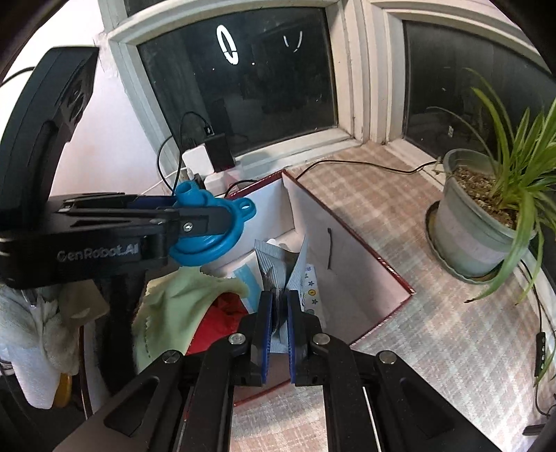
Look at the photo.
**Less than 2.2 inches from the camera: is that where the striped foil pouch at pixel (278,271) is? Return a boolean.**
false

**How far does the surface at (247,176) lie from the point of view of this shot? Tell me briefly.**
About 15.6 inches.

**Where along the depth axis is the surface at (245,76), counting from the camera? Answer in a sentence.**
I'd estimate 12.1 inches.

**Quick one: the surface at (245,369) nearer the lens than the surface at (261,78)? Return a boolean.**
true

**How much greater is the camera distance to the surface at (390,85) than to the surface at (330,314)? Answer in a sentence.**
Depth difference is 3.1 inches.

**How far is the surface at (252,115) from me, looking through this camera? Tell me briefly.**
14.6 inches.

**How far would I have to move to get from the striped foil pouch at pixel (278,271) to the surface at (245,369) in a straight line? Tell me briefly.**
About 2.7 inches.

